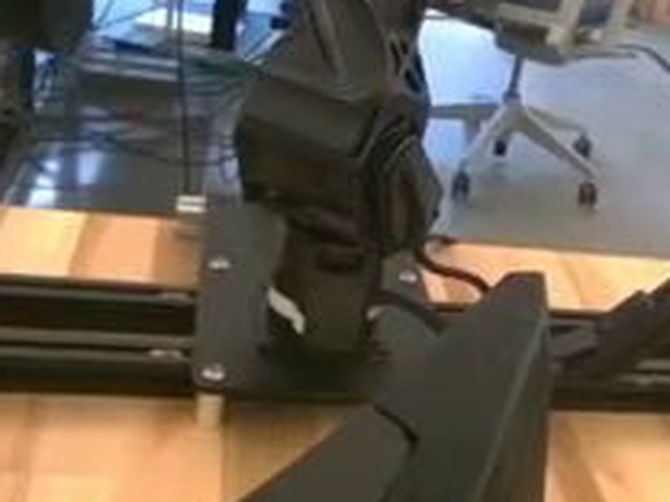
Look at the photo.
Please identify which of the spot at (159,127) and the spot at (220,326) is nearest the camera.
[A] the spot at (159,127)
[B] the spot at (220,326)
B
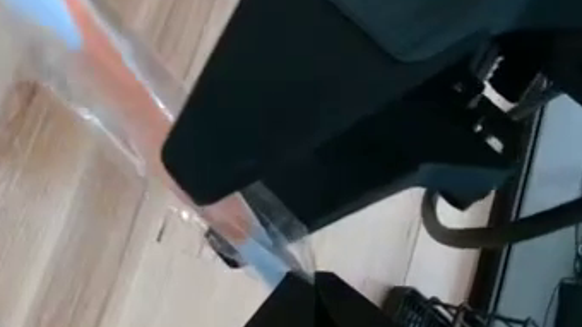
Please identify which of the spot at (353,293) and the spot at (160,228) is nearest the camera.
[A] the spot at (353,293)
[B] the spot at (160,228)
A
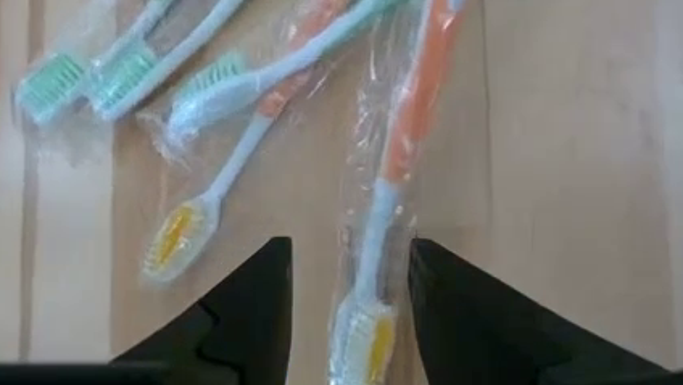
Please identify which of the spot at (176,65) and the spot at (562,68) is nearest the camera.
[A] the spot at (562,68)
[B] the spot at (176,65)
A
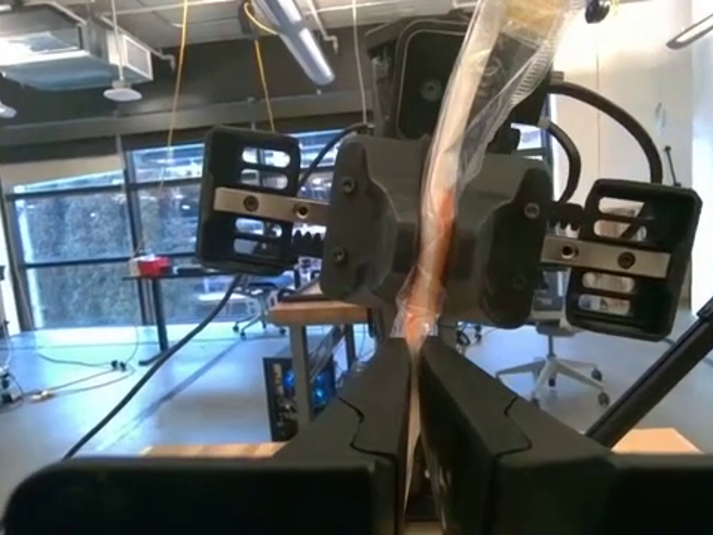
Please identify which of the spot at (413,116) and the spot at (37,95) is nearest the camera.
[A] the spot at (37,95)
[B] the spot at (413,116)
B
